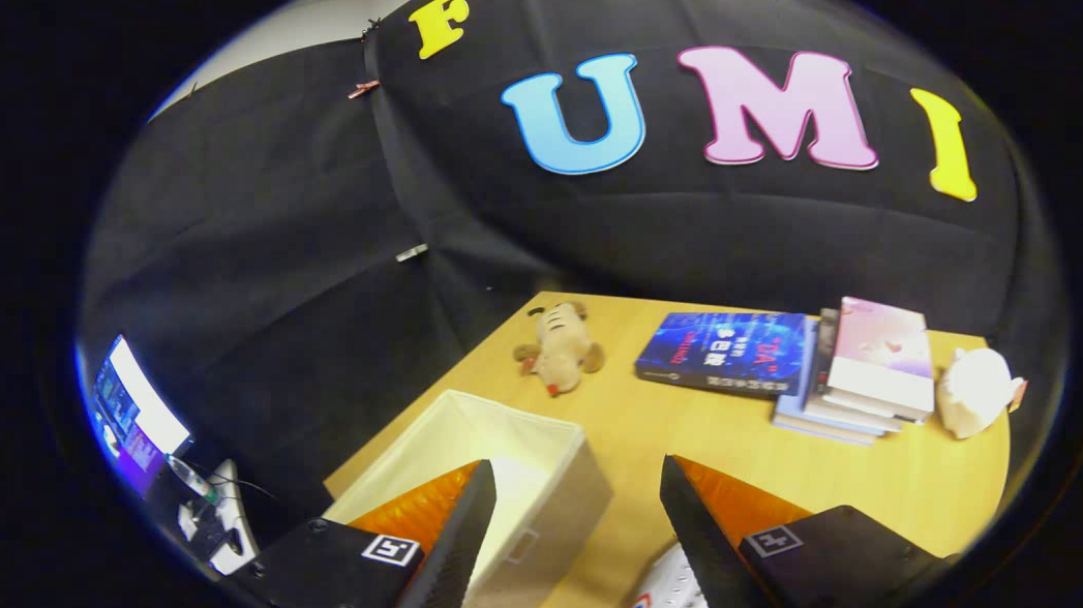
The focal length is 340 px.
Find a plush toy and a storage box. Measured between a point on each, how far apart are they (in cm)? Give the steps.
Plush toy: pixel (566, 354), depth ≈ 60.7 cm
Storage box: pixel (552, 488), depth ≈ 25.3 cm
Gap in the image plane ≈ 10.1 cm
Depth gap = 60.7 - 25.3 = 35.4 cm
Distance = sqrt(gap in the image plane^2 + depth gap^2) = sqrt(10.1^2 + 35.4^2) = 36.8 cm
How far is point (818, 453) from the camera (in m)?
0.338
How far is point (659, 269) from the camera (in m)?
0.813
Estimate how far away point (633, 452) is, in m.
0.442
